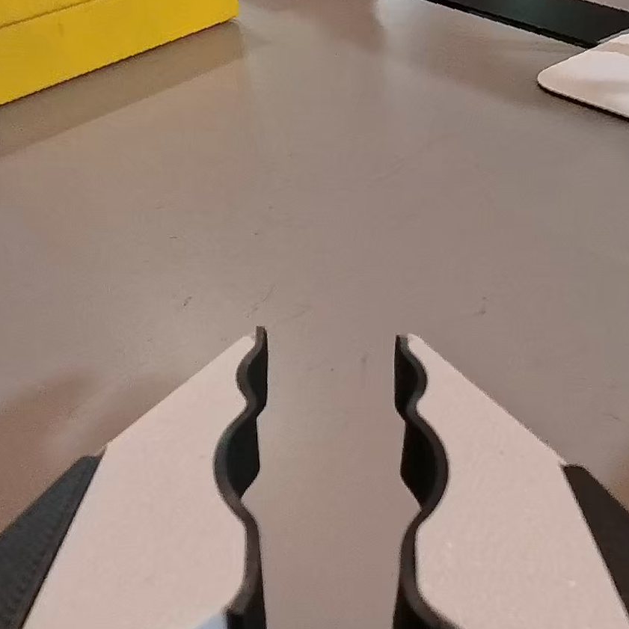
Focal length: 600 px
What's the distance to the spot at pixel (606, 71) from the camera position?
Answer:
Around 502 mm.
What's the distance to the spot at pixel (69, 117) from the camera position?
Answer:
Around 477 mm.
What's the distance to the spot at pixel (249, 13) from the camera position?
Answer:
Around 649 mm.
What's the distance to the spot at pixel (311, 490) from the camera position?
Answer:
Around 219 mm.
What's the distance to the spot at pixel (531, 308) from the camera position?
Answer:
Around 292 mm.
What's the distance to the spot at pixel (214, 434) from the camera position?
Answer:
Around 97 mm.
